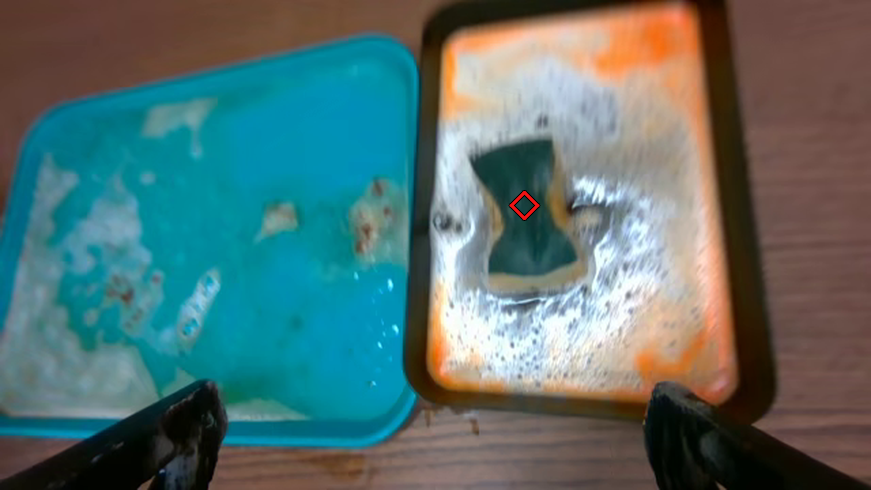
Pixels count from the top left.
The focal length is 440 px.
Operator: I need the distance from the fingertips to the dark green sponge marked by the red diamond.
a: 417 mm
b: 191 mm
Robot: b
